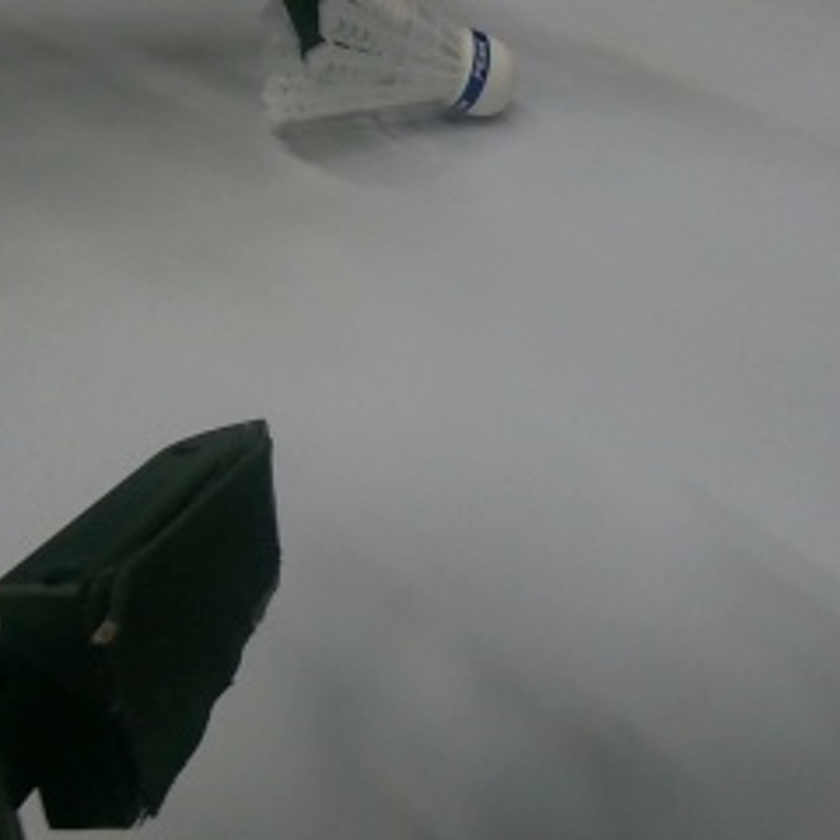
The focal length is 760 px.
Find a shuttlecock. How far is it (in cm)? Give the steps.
Pixel: (383, 68)
Edge pixels: (267, 64), (512, 64)
Apparent size = 512 - 267 = 245 px
Physical size ~ 7.9 cm
Depth = focal length * physical size / apparent size = 760 * 7.9 / 245 = 24.5 cm
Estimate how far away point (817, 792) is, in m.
0.126
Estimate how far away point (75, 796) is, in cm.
6.4
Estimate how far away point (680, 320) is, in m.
0.202
